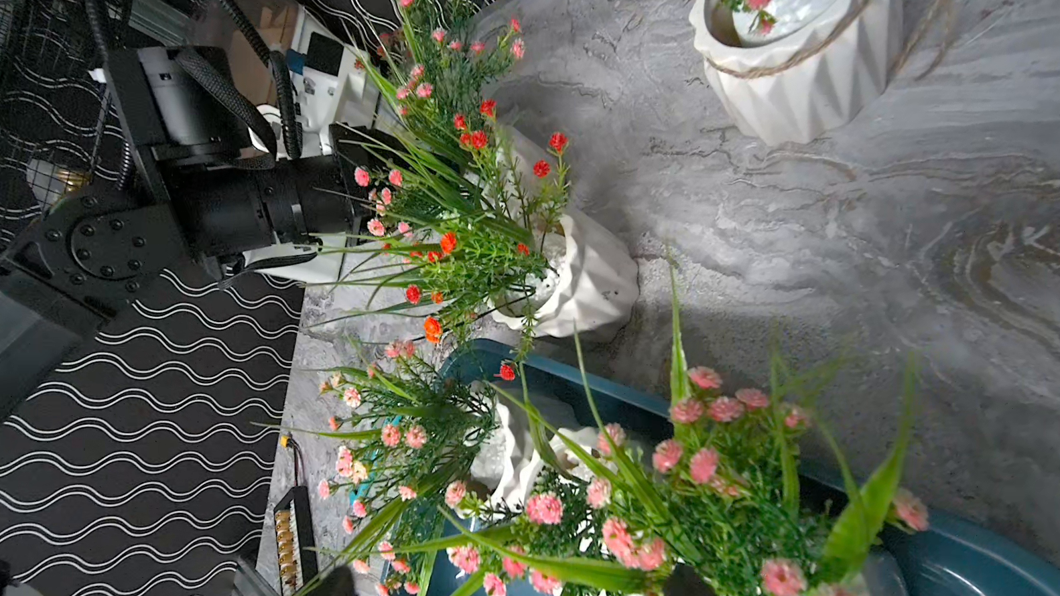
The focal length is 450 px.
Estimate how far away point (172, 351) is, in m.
0.653
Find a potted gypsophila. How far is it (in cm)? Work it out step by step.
Position in the image: (798, 13)
Opposite edges: (695, 44), (901, 44)
Span in pixels = 901 - 695 = 206 px
True span ~ 10.3 cm
Distance from the camera = focal length * true span / span in pixels = 450 * 10.3 / 206 = 22.5 cm
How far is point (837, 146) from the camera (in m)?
0.260
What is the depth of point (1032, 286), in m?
0.200
